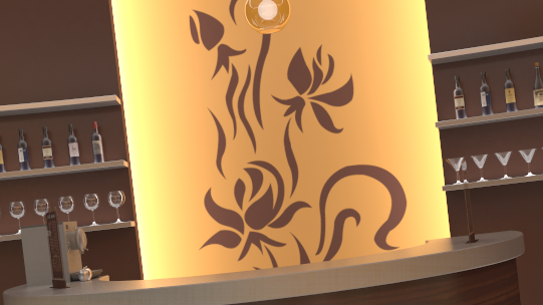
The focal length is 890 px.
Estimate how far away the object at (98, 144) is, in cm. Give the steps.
Edge pixels: (95, 121), (99, 163)
True span ≈ 28.7 cm
Span in the image = sqrt((99 - 95)^2 + (163 - 121)^2) = 42 px
Distance from the camera = focal length * true span / span in the image = 890 * 28.7 / 42 = 608.2 cm
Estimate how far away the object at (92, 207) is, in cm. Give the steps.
Edge pixels: (92, 193), (92, 225)
True span ≈ 22.8 cm
Span in the image = 225 - 193 = 32 px
Distance from the camera = focal length * true span / span in the image = 890 * 22.8 / 32 = 634.1 cm
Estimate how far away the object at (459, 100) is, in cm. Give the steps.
Edge pixels: (456, 76), (461, 118)
True span ≈ 28.5 cm
Span in the image = sqrt((461 - 456)^2 + (118 - 76)^2) = 42 px
Distance from the camera = focal length * true span / span in the image = 890 * 28.5 / 42 = 603.9 cm
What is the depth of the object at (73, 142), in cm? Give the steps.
Edge pixels: (70, 124), (75, 165)
True span ≈ 28.4 cm
Span in the image = sqrt((75 - 70)^2 + (165 - 124)^2) = 41 px
Distance from the camera = focal length * true span / span in the image = 890 * 28.4 / 41 = 616.5 cm
